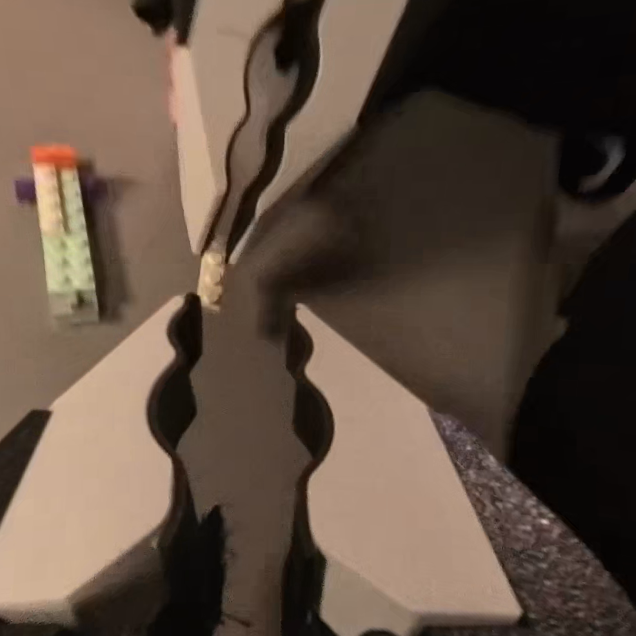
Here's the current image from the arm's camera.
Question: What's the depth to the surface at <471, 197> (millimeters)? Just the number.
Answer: 291

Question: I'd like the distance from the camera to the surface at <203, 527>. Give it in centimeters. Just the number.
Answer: 15.7

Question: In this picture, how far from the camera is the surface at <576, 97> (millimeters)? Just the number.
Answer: 325

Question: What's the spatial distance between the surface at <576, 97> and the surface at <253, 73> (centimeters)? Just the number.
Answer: 18.1

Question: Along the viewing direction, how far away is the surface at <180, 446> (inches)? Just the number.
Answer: 6.6

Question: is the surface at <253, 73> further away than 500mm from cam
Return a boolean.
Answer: False

